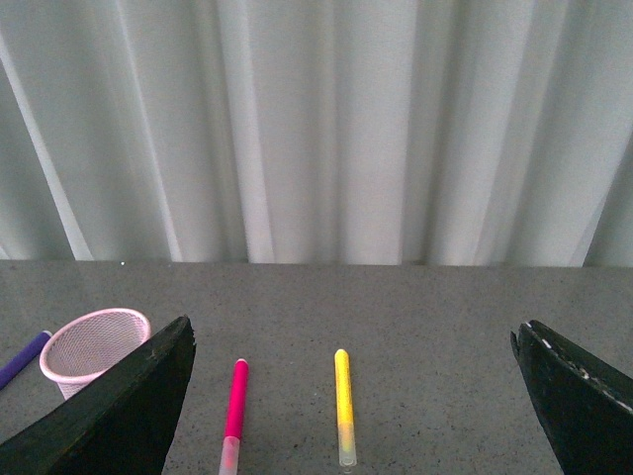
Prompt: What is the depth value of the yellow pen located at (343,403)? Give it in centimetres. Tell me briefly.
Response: I'd estimate 39.9 centimetres.

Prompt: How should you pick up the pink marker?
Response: Close the gripper gently across its narrow width near the middle, so it doesn't roll or slip.

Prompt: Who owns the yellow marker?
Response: I can't tell who owns it from the photo.

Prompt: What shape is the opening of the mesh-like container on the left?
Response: Its opening is round, looking oval from this angle.

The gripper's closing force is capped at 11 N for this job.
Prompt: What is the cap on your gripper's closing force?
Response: 11 N

